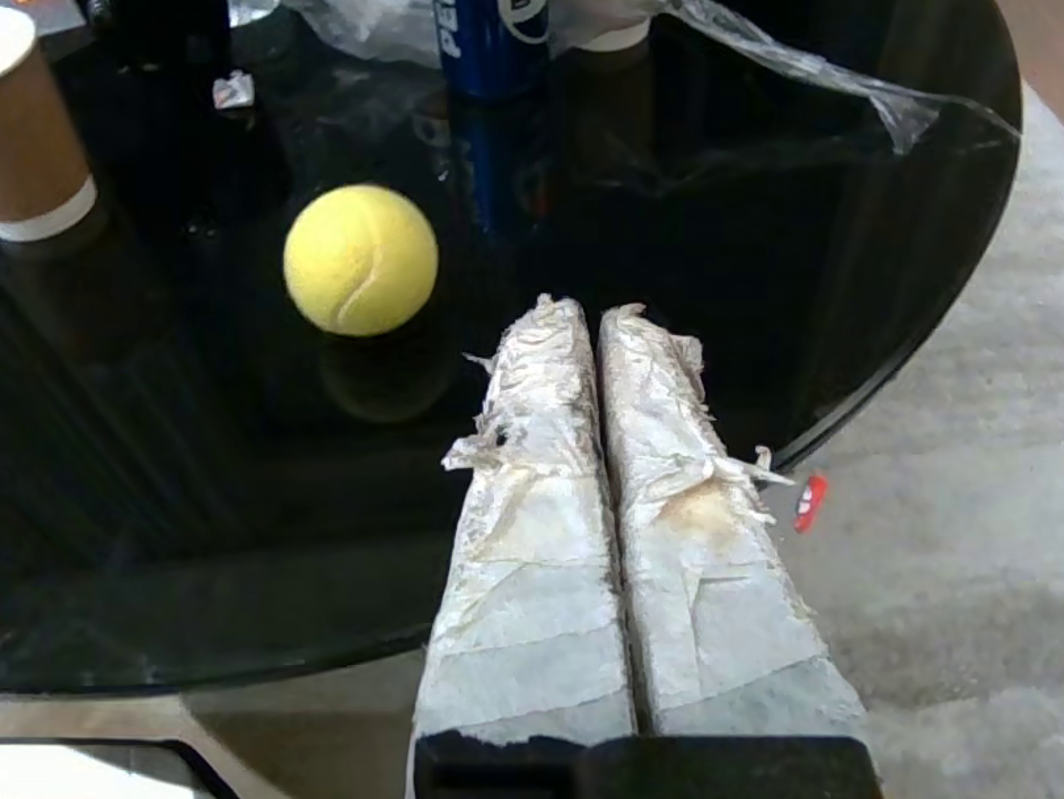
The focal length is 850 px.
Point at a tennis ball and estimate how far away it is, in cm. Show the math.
Pixel: (360, 258)
Edge pixels: (284, 261), (438, 261)
Apparent size = 438 - 284 = 154 px
Physical size ≈ 6.4 cm
Depth = focal length · physical size / apparent size = 850 · 6.4 / 154 = 35.3 cm
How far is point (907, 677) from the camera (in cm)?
69.1
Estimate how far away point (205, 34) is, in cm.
49.8
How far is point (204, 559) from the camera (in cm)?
32.1
